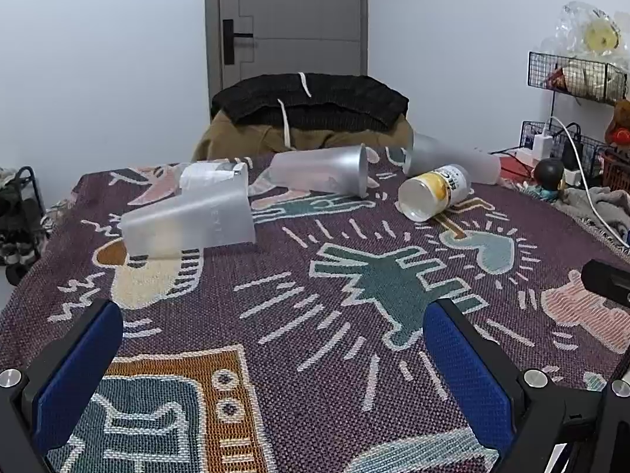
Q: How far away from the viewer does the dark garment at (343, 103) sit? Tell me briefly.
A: Estimated at 85.2 centimeters.
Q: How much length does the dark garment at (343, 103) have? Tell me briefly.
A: About 47.2 centimeters, I think.
